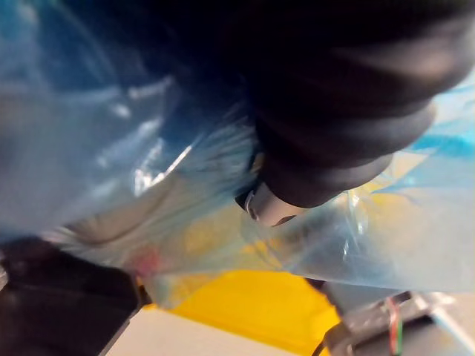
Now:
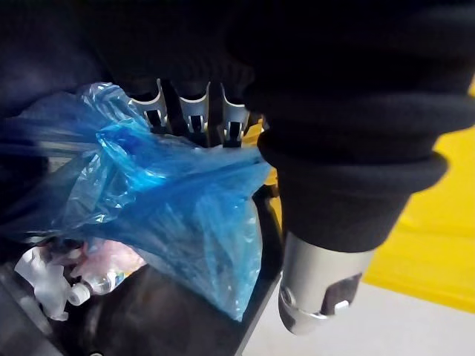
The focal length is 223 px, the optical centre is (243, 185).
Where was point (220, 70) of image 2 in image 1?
moved
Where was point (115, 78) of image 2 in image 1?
on the gripper
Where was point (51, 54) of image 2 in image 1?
out of view
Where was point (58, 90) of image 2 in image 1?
out of view
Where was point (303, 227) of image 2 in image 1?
on the gripper
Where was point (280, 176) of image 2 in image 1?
on the gripper
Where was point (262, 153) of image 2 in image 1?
on the gripper
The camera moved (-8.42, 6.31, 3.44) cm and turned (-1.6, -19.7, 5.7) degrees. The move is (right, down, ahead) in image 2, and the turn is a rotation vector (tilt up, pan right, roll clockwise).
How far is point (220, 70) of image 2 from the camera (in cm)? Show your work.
In image 1: it moved, so can't triangulate
Estimated depth ≈ 6.7 cm
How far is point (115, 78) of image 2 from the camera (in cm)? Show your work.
In image 1: it moves with the camera, so can't triangulate
Estimated depth ≈ 7.9 cm
